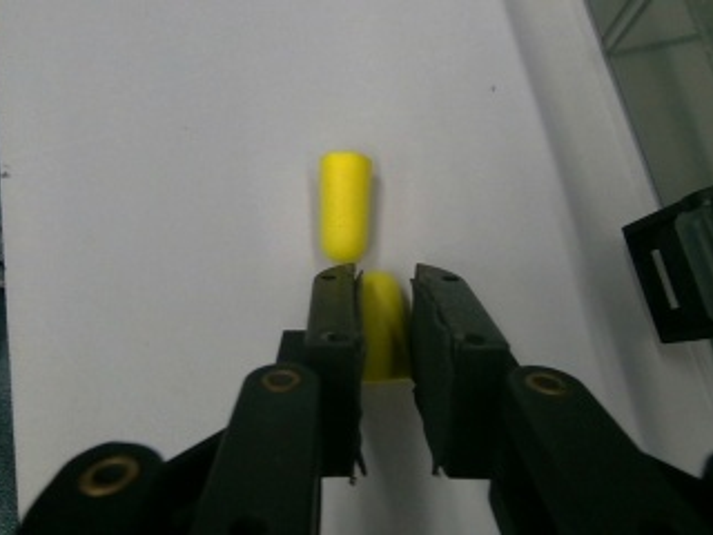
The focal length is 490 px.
Estimate depth: pixel column 221, row 480. In metres, please. Return JSON.
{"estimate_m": 0.049}
How far off is pixel column 255, row 30 from pixel column 243, row 317, in metres? Return JSON.
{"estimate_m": 0.078}
How far does pixel column 67, row 85 lie from the point of view of this shot, in metres? Return JSON.
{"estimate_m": 0.129}
